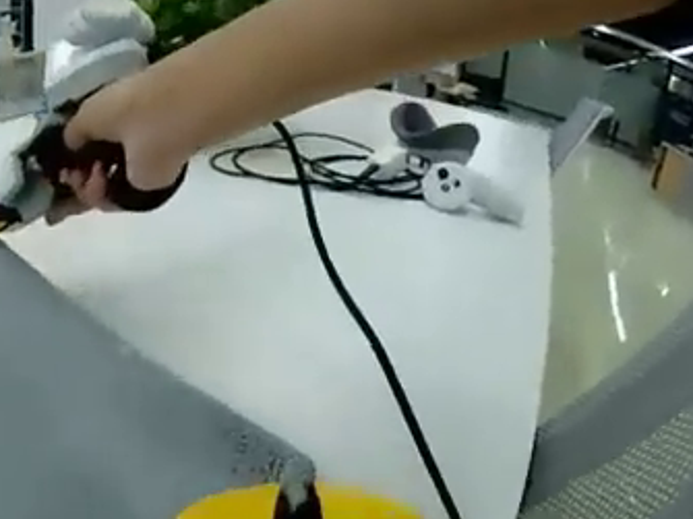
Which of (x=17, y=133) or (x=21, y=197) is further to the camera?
(x=17, y=133)

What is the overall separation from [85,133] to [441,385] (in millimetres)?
265

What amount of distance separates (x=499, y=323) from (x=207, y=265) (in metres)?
0.247

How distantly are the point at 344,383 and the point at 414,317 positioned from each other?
97 mm

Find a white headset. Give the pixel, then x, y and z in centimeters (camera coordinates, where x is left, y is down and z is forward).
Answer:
[443, 166], at (-12.6, -12.1, 55.2)

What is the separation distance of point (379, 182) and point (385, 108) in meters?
0.755

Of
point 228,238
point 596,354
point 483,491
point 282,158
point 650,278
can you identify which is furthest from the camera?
point 650,278

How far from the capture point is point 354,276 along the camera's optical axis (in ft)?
1.232

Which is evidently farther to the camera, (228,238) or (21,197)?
(228,238)

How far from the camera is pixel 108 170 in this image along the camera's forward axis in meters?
0.220

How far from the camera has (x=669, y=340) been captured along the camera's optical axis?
19.3 cm

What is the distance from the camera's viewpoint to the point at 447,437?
0.764 feet

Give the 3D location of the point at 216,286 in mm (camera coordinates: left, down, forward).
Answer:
(101, 20, 330)

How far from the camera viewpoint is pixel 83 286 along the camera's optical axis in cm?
30.1

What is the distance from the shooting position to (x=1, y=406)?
0.572 ft

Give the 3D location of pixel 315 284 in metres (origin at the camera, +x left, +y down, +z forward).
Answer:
(0.025, 0.020, 0.356)

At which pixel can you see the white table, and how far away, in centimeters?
(267, 280), 35.0 centimeters

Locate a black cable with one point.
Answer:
(363, 325)

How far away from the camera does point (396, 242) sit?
0.446 meters

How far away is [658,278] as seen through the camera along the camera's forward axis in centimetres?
252.2
